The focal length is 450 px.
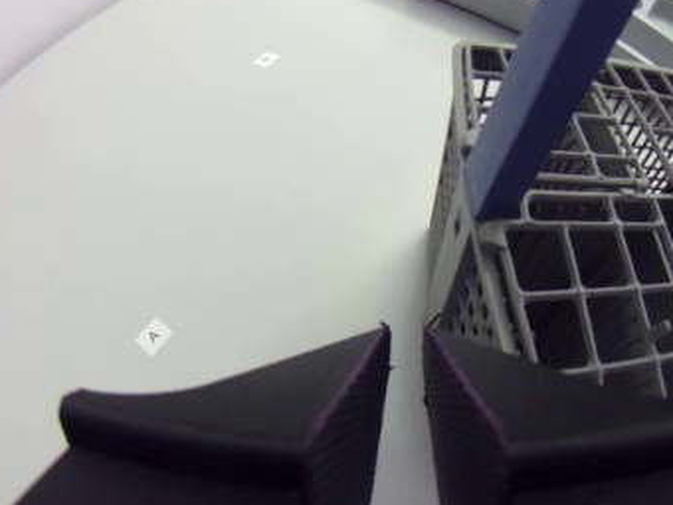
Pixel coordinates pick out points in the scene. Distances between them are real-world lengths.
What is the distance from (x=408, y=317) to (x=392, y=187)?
0.085 metres

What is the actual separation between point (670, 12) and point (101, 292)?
609mm

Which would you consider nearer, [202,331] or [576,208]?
[576,208]

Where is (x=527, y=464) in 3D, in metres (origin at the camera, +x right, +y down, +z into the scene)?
(0.017, 0.021, 0.037)

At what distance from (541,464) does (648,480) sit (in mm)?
14

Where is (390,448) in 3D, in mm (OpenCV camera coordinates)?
(22, 90, 191)

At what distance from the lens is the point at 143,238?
0.838 ft

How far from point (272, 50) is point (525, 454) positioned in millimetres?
369

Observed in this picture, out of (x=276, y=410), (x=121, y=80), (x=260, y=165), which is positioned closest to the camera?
(x=276, y=410)

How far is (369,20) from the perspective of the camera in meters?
0.366

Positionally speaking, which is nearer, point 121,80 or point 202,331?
point 202,331

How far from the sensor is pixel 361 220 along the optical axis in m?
0.255

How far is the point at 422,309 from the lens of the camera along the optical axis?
0.226 metres

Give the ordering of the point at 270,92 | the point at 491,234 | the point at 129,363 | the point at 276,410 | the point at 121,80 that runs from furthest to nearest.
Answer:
the point at 121,80 > the point at 270,92 > the point at 129,363 > the point at 491,234 > the point at 276,410

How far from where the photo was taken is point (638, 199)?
0.107 m

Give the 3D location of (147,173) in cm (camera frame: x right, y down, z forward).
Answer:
(-12.9, -5.1, 28.2)

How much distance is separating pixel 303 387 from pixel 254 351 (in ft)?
0.525

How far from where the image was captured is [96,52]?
1.212ft

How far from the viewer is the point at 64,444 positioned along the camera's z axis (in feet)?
0.632

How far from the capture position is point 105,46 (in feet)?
1.225

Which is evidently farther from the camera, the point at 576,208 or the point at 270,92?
the point at 270,92

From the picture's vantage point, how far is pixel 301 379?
0.227ft
